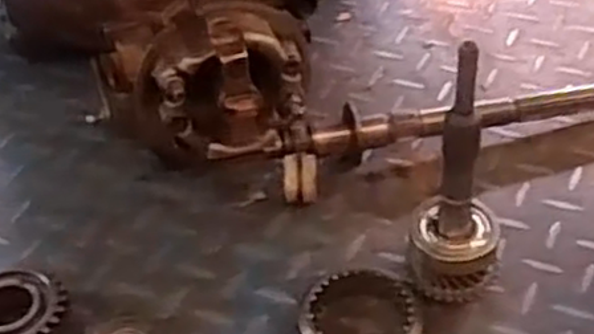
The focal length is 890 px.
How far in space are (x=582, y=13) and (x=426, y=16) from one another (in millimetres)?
128

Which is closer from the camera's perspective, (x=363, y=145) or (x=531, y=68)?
(x=363, y=145)

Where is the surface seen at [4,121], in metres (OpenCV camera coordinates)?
(-0.227, -0.036, 0.689)

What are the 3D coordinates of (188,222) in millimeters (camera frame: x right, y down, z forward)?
(-72, 37, 596)

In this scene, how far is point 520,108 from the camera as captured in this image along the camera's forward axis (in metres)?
0.632

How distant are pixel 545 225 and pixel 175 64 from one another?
0.848 feet

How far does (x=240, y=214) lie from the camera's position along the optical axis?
0.599 metres

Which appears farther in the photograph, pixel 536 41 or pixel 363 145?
pixel 536 41

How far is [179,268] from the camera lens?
1.864ft

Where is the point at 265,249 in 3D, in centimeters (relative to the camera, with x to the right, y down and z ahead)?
(-2.0, 5.4, 57.9)

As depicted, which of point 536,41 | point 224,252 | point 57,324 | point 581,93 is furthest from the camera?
point 536,41

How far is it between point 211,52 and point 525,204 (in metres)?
0.231

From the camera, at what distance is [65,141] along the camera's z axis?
65.5 centimetres

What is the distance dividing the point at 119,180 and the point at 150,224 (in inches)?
1.95

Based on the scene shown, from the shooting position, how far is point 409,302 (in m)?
0.517

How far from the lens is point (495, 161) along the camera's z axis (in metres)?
0.629

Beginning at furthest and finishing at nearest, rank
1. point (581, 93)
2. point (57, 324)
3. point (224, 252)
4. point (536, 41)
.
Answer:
1. point (536, 41)
2. point (581, 93)
3. point (224, 252)
4. point (57, 324)

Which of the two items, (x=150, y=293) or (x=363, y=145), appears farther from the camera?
(x=363, y=145)

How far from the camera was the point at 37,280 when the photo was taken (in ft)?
1.731

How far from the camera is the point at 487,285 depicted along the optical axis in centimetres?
53.3

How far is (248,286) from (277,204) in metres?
0.071

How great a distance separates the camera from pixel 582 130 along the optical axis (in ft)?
2.116

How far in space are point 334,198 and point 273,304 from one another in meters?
0.096
